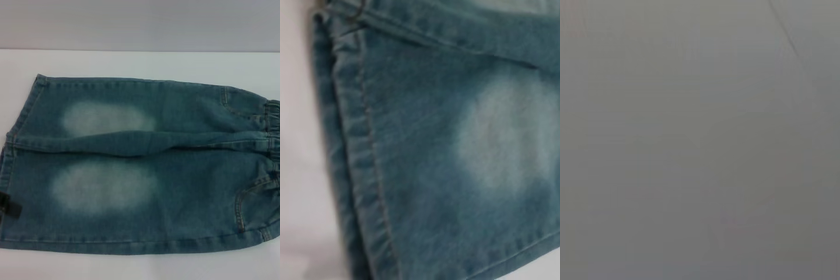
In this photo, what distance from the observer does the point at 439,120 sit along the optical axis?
0.759ft

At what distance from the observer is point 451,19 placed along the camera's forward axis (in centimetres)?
21.5

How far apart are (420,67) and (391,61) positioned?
2.3 cm

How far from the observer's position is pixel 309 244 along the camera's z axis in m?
0.178

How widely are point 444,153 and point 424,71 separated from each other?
5.4 centimetres

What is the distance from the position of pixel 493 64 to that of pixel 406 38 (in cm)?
9.4

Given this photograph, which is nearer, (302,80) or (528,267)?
(302,80)

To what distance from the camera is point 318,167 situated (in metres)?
0.183

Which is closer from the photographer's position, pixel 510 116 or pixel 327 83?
pixel 327 83

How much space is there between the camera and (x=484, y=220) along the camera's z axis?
0.850 ft

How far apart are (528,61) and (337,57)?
0.153m

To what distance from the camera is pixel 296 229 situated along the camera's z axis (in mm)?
175

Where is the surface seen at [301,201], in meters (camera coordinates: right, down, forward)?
(-0.057, 0.030, 0.176)

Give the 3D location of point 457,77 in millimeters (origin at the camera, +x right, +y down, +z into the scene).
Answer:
(26, -43, 245)

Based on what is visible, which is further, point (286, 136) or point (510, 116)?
point (510, 116)

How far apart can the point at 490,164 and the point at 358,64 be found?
5.05 inches

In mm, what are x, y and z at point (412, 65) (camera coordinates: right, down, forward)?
(-5, -46, 220)

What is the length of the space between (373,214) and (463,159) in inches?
3.16

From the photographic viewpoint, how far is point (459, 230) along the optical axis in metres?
0.241

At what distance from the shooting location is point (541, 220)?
0.307m

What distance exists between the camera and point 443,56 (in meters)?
0.239
